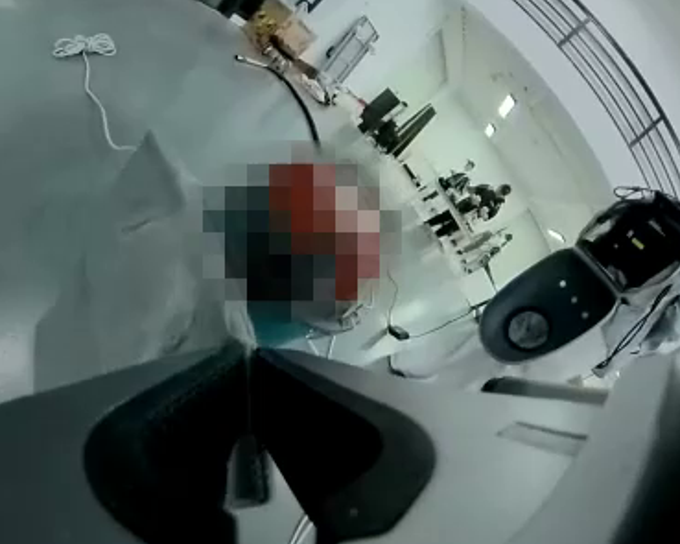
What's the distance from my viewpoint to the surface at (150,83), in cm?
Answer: about 69.2cm
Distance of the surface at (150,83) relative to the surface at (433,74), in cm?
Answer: about 702.2cm
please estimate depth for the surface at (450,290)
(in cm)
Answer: about 335.6cm
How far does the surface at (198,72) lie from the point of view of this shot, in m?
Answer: about 1.003m
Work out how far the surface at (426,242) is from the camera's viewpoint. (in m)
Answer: about 3.594m
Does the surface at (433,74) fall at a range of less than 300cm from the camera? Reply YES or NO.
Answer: NO
